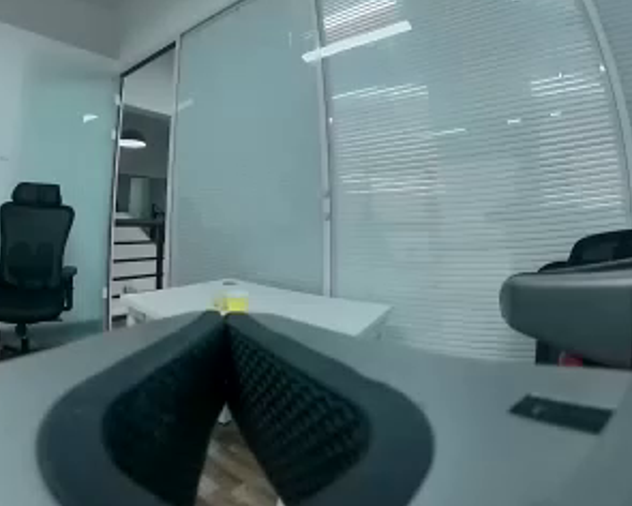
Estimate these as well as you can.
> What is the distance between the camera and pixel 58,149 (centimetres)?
Close to 189.0 centimetres.
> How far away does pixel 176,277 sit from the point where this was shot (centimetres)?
Roughly 189.8 centimetres.
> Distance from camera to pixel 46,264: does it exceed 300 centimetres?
no
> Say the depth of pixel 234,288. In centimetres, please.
Close to 138.1 centimetres.
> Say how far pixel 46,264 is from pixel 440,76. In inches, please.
About 92.4 inches.
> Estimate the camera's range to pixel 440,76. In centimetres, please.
Approximately 107.5 centimetres.
